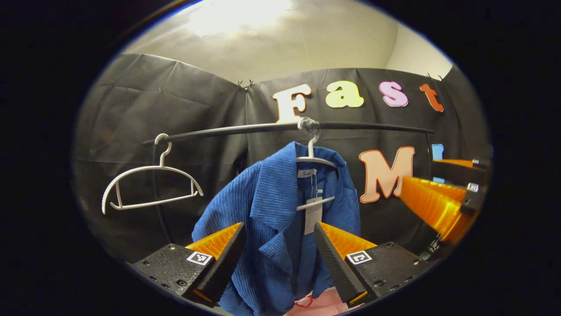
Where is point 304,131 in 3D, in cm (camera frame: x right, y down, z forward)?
(4.3, -6.2, 25.5)

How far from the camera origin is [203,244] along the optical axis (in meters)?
0.08

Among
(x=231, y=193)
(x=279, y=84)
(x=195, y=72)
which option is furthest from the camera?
(x=279, y=84)

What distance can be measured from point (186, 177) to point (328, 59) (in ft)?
4.40

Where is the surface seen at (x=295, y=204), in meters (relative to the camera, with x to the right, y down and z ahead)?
(0.017, 0.063, 0.167)

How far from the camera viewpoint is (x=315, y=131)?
260mm

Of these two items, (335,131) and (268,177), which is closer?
(268,177)

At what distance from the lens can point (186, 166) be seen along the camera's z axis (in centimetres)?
55.1

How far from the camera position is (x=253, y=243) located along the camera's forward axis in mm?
144

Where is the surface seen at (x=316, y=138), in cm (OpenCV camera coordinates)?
(6.9, -4.8, 26.6)

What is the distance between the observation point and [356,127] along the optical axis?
263 millimetres

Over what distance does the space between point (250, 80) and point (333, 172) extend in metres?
1.16

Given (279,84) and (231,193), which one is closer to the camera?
(231,193)

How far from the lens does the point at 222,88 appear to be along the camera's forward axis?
0.77 meters

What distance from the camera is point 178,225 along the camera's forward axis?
43.3 cm

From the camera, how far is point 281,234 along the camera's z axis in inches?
5.54

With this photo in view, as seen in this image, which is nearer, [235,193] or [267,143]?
[235,193]

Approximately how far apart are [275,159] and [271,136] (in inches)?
26.92

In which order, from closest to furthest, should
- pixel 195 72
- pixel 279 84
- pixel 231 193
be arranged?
pixel 231 193 < pixel 195 72 < pixel 279 84

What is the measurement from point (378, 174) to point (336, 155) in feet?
1.51

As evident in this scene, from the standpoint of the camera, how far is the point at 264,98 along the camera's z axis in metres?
0.90

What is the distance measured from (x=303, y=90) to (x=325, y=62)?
1.421ft

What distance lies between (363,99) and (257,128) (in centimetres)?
71.7
